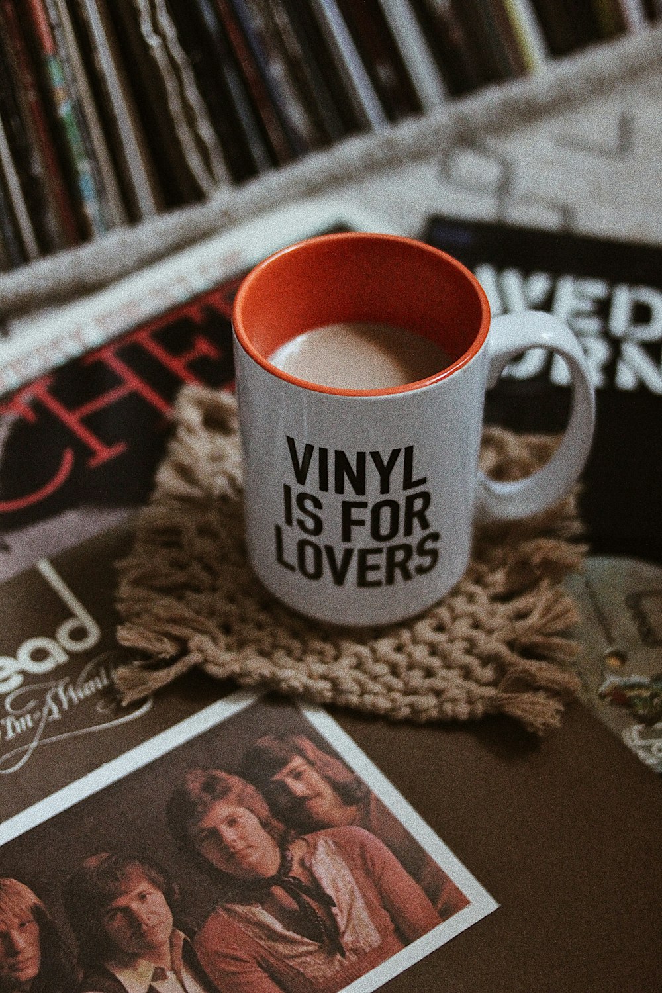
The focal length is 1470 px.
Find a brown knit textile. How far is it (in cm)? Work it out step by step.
Position in the image: (346, 664)
Edge pixels: (124, 561), (576, 649)
Size in the image = √((576 - 124)² + (649 - 561)²) = 460 px
Real size ≈ 15.6 cm
Distance = focal length · real size / size in the image = 1470 · 15.6 / 460 = 49.9 cm
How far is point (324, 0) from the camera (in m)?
0.657
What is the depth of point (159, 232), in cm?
65.0
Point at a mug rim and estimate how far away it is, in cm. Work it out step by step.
Position in the image: (345, 390)
Edge pixels: (232, 311), (490, 319)
Size in the image = √((490 - 232)² + (319 - 311)²) = 258 px
Real size ≈ 7.9 cm
Distance = focal length · real size / size in the image = 1470 · 7.9 / 258 = 45.0 cm
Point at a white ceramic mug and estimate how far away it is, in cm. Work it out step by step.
Position in the image: (381, 447)
Edge pixels: (360, 623), (402, 238)
Size in the image = √((402 - 360)² + (623 - 238)²) = 387 px
Real size ≈ 12.3 cm
Distance = focal length · real size / size in the image = 1470 · 12.3 / 387 = 46.7 cm
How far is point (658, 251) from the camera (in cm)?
63.2
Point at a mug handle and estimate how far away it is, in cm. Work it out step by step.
Position in the image: (576, 430)
Edge pixels: (532, 514), (546, 315)
Size in the image = √((546 - 532)² + (514 - 315)²) = 199 px
Real size ≈ 6.6 cm
Distance = focal length · real size / size in the image = 1470 · 6.6 / 199 = 48.8 cm
